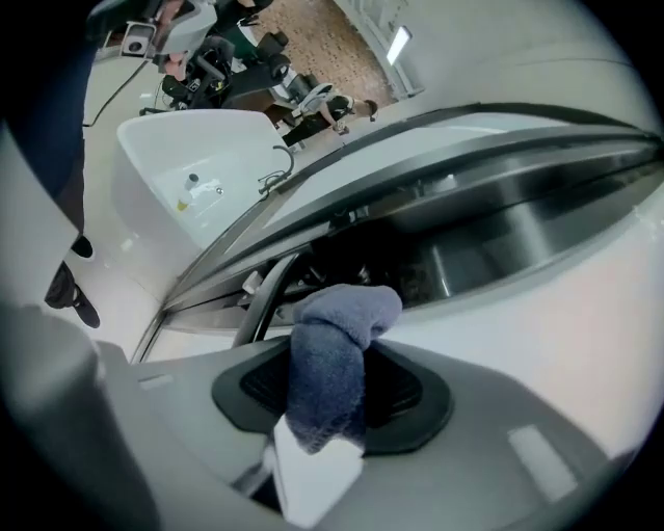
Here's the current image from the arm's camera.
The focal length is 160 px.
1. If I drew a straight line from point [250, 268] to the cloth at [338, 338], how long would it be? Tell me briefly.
They're about 18.7 cm apart.
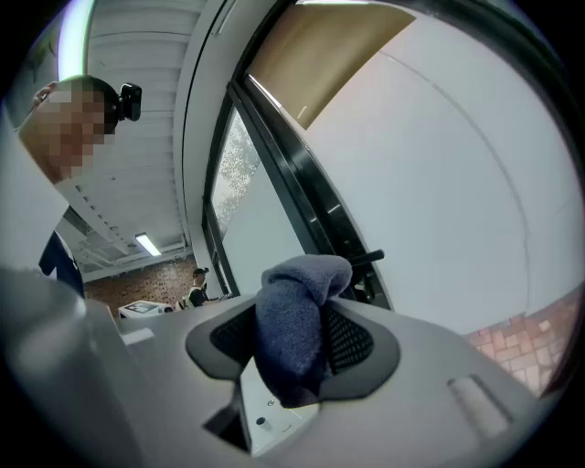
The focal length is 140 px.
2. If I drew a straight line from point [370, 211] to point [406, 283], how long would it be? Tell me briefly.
They're about 23.0 cm apart.
